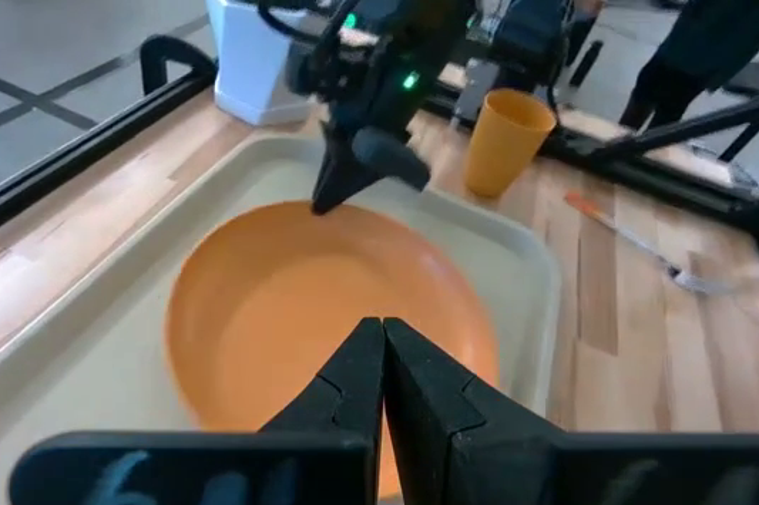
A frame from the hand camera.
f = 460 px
fingertips to the cup, full move in tool frame pls Answer: Right by 16.5 centimeters / up by 0.5 centimeters / forward by 40.9 centimeters.
Tell me the sideways distance I'd have to cover to line up with the orange-tan plate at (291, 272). Answer: Left by 5.7 centimeters.
Distance of the orange-tan plate from the lens? Answer: About 40.6 centimeters.
